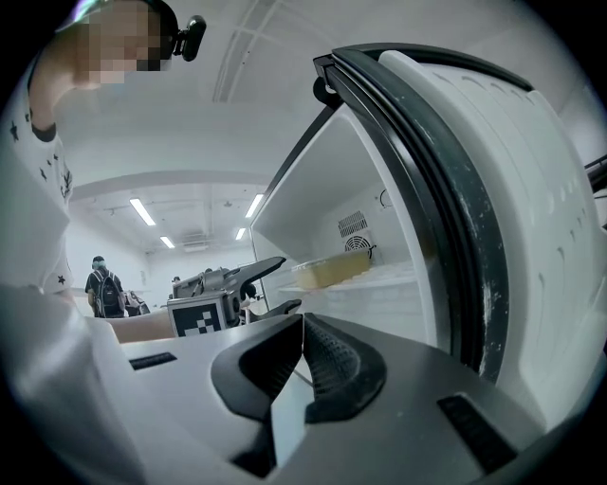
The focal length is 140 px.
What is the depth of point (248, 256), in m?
4.90
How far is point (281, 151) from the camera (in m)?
1.67
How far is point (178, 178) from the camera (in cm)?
103.1
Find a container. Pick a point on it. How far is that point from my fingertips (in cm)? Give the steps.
Where the fingertips would meet: at (296, 309), depth ~ 10.7 cm
Container: at (333, 271), depth ~ 23.5 cm
Forward = object depth - fingertip depth = 23.5 - 10.7 = 12.8 cm
Right of the fingertips ~ 5.4 cm
Down from the fingertips ~ -0.5 cm
Total distance = sqrt(forward**2 + right**2 + down**2) = sqrt(12.8**2 + 5.4**2 + (-0.5)**2) = 13.9 cm
